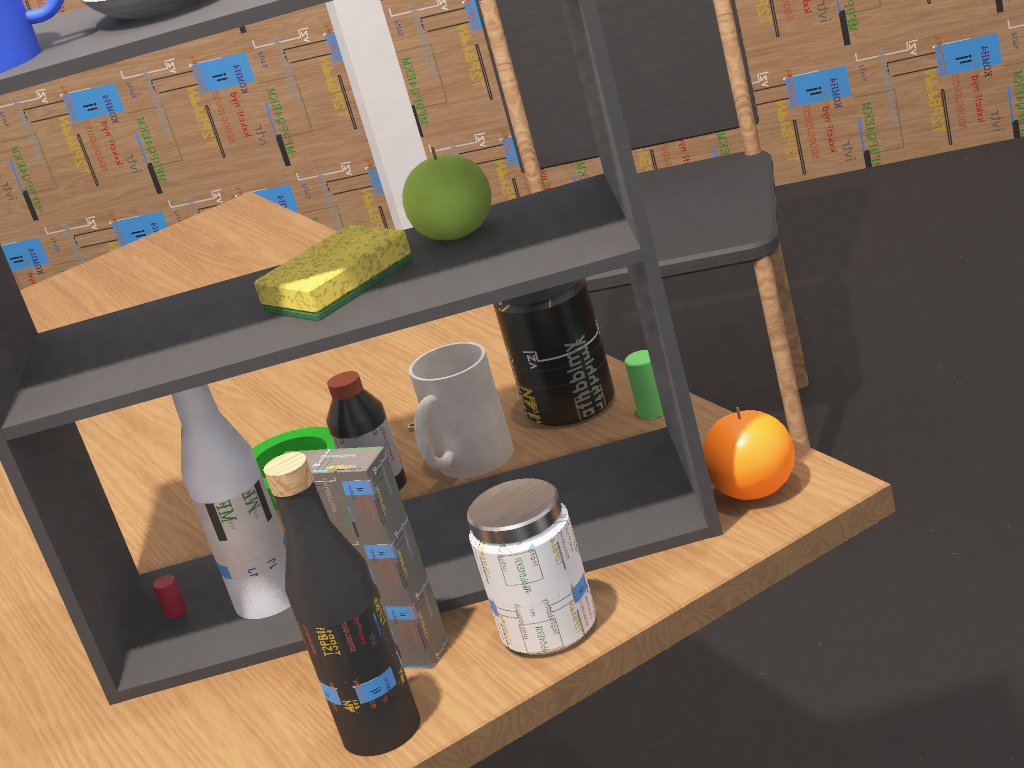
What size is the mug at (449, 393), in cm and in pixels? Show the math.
Physical size ≈ 12.5 cm
Edges: (436, 348), (474, 476)
Size in the image = √((474 - 436)² + (476 - 348)²) = 134 px
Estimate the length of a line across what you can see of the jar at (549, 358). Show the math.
Physical size ≈ 8.7 cm
Edges: (512, 369), (602, 344)
Size in the image = √((602 - 512)² + (369 - 344)²) = 93 px
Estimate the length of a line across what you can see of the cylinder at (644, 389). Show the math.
Physical size ≈ 6.3 cm
Edges: (635, 352), (651, 418)
Size in the image = √((651 - 635)² + (418 - 352)²) = 68 px
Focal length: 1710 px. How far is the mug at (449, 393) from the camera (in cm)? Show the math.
Distance = focal length · physical size / size in the image = 1710 · 12.5 / 134 = 159.5 cm
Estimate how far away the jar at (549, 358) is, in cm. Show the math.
Distance = focal length · physical size / size in the image = 1710 · 8.7 / 93 = 160.0 cm
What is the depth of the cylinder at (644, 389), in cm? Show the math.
Distance = focal length · physical size / size in the image = 1710 · 6.3 / 68 = 158.4 cm
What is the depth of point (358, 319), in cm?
128.8
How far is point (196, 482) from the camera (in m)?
1.373
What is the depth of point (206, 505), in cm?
138.2
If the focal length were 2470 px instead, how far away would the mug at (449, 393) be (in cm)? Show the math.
Distance = focal length · physical size / size in the image = 2470 · 12.5 / 134 = 230.4 cm
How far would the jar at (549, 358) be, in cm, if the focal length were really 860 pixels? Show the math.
Distance = focal length · physical size / size in the image = 860 · 8.7 / 93 = 80.5 cm
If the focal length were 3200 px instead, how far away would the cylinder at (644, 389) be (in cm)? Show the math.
Distance = focal length · physical size / size in the image = 3200 · 6.3 / 68 = 296.5 cm
